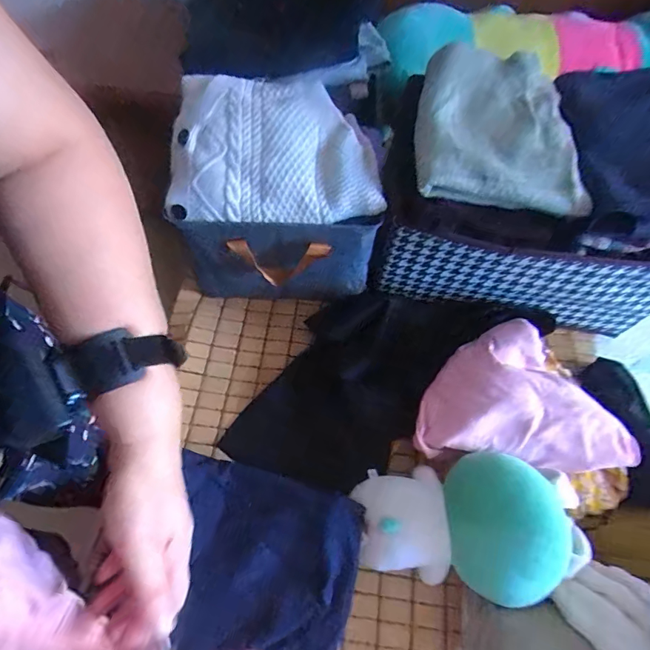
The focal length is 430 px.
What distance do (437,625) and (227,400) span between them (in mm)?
376

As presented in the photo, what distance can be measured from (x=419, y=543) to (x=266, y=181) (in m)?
0.450

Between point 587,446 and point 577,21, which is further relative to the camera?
point 577,21

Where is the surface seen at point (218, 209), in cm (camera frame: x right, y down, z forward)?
(-12.9, -13.8, 52.2)

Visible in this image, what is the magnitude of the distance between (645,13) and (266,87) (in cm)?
80.7

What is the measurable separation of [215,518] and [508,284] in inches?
18.80

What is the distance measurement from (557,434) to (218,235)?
472 millimetres

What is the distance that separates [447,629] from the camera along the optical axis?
49.3cm

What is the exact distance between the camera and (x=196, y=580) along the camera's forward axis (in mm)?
483

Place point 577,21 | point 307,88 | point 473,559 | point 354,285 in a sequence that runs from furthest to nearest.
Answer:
1. point 577,21
2. point 354,285
3. point 307,88
4. point 473,559

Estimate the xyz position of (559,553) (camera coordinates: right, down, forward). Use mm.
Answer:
(234, 228, 434)

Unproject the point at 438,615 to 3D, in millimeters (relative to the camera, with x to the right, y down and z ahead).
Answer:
(131, 334, 500)

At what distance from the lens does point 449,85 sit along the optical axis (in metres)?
0.543

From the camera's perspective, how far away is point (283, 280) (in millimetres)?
583

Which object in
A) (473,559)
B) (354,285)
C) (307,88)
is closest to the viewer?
(473,559)

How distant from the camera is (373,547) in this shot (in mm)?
497

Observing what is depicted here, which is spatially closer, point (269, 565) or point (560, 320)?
point (269, 565)

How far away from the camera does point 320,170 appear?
21.01 inches

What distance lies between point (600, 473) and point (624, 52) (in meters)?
0.945

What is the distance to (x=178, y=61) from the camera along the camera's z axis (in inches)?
21.73

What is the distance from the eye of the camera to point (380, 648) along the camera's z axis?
0.488 metres

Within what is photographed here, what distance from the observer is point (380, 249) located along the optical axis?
1.925 ft

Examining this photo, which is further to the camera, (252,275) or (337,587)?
(252,275)
